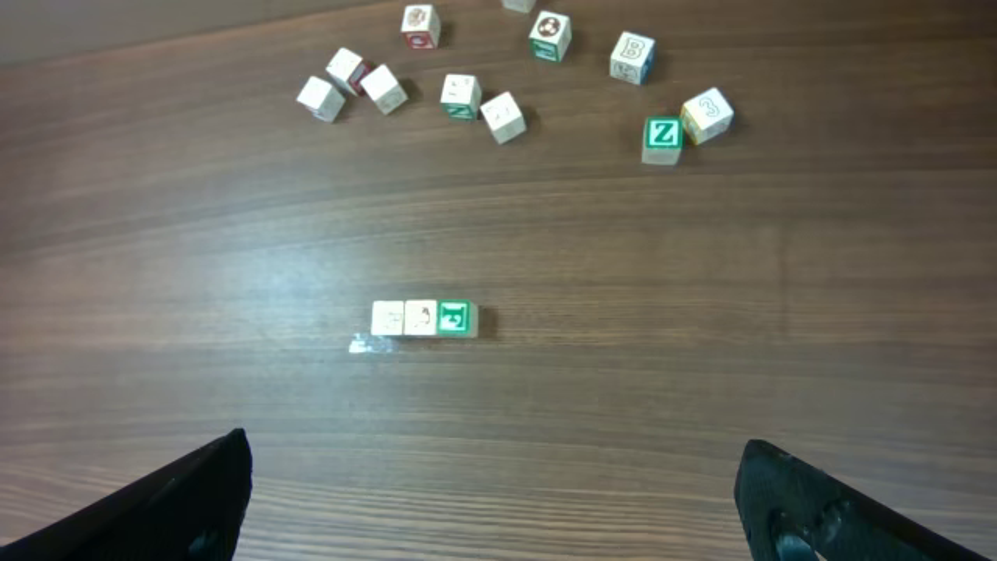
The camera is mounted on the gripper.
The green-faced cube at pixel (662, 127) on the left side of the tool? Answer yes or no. no
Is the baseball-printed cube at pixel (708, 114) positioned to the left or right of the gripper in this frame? right
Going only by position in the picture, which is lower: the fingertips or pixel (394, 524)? pixel (394, 524)
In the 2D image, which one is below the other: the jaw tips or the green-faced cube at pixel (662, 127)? the jaw tips
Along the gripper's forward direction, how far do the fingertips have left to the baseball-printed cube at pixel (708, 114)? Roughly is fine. approximately 0.38 m
